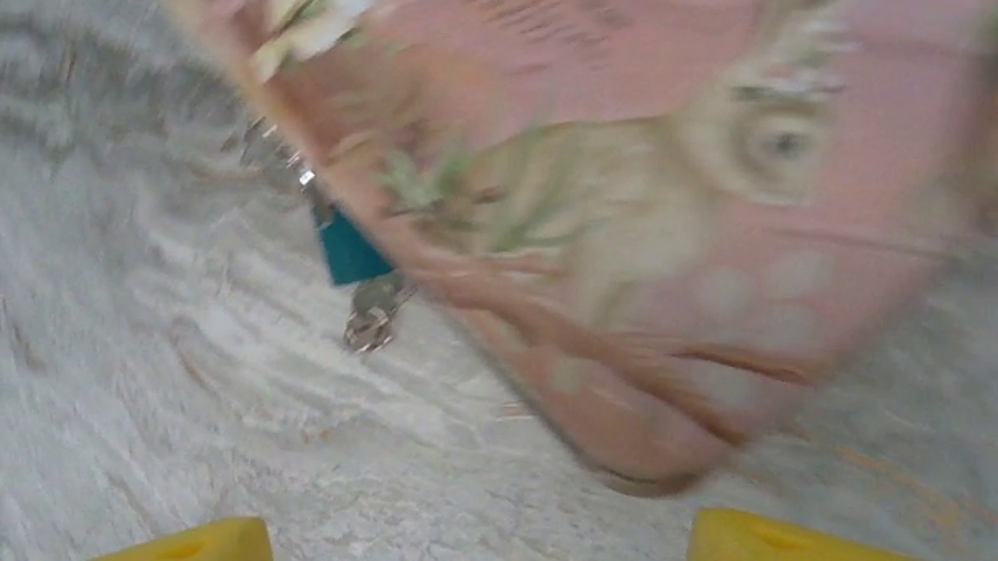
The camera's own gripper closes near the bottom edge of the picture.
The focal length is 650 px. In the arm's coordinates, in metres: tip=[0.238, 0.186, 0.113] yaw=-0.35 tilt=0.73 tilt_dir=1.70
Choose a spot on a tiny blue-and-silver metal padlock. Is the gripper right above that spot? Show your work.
Tiny blue-and-silver metal padlock: pixel (348, 252)
Going straight down, the gripper lands at: (612, 483)
Gap right in the picture ~ -0.072 m
Gap up in the picture ~ 0.071 m
Picture right, in the arm's axes = (cos(yaw), sin(yaw)) = (cos(-0.35), sin(-0.35)) = (0.939, -0.343)
Picture up, in the arm's axes = (-sin(yaw), cos(yaw)) = (0.343, 0.939)
Move = gap right * picture right + gap up * picture up = -0.072 * (0.939, -0.343) + 0.071 * (0.343, 0.939) = (-0.043, 0.091) m
Target = tip + move = (0.238, 0.186) + (-0.043, 0.091) = (0.195, 0.277) m
Length of the move = sqrt((-0.043)**2 + 0.091**2) = 0.101 m
Lined up (within 0.02 m)? 0.101 >= 0.02, so no
